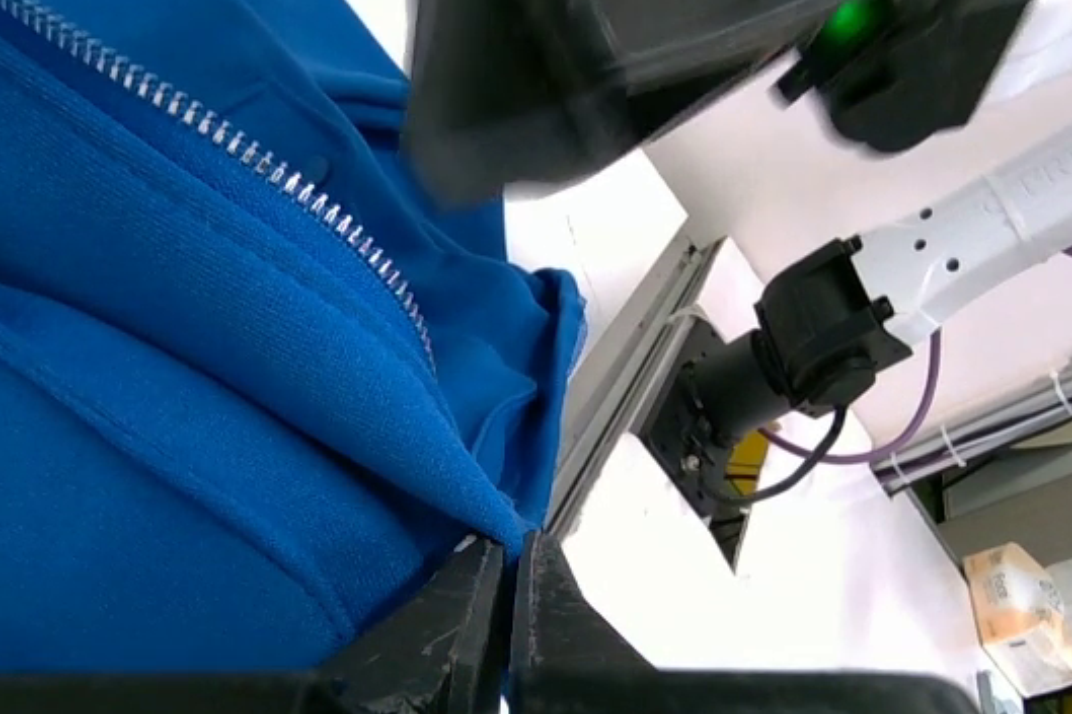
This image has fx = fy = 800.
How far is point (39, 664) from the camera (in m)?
0.151
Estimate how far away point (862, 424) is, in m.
0.867
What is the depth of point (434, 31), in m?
0.133
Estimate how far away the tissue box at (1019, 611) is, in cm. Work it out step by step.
Physical size: about 16.8 cm
Endpoints: (999, 548), (1045, 693)
Apparent size = sqrt((1045 - 999)^2 + (693 - 548)^2) = 152 px
Depth = focal length * physical size / apparent size = 800 * 16.8 / 152 = 88.4 cm
